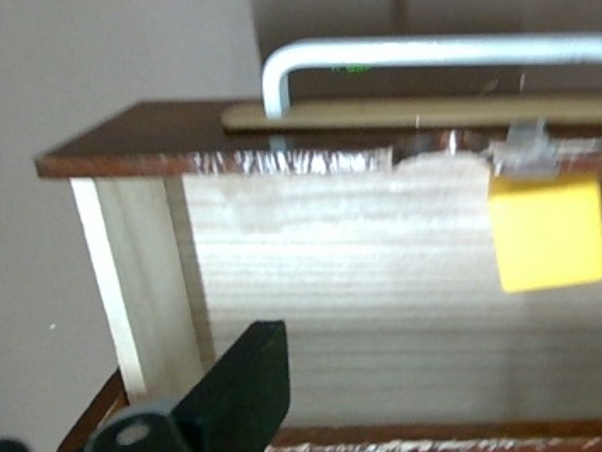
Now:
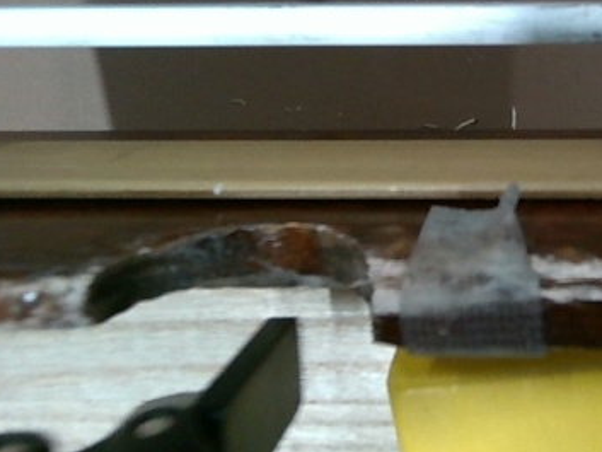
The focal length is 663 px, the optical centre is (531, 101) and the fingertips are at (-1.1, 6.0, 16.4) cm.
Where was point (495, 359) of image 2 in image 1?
[536, 180]
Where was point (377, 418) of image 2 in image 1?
[463, 241]
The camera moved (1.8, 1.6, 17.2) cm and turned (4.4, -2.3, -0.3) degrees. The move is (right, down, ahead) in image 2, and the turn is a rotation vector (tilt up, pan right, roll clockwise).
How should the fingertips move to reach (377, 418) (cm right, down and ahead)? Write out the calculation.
In image 1: (463, 241)
Lens distortion: small
With the camera's turn undone = (463, 241) rotated by (-4.4, 2.3, 0.3) degrees = (488, 294)
Disparity in y = 294 - 418 = -124 px
Pixels from centre = 294 - 101 = 193 px
Depth = (focal length * move down - pixels from centre * move ahead) / disparity = (663 * 1.6 - 193 * 17.2) / (-124) = (1060.8 - 3319.6) / (-124) = -2258.8 / (-124) = 18.2 cm
Right of the camera = (x - centre x) * depth / focal length = (377 - 531) * 18.2 / 663 = -4.2 cm
Down from the camera = (y - centre y) * depth / focal length = (418 - 101) * 18.2 / 663 = 8.7 cm
From the fingertips = (right, down, depth) - fingertips = (-4.2, 8.7, 18.2) - (-1.1, 6.0, 16.4) = (-3.1, 2.7, 1.8) cm
Between the fingers? no
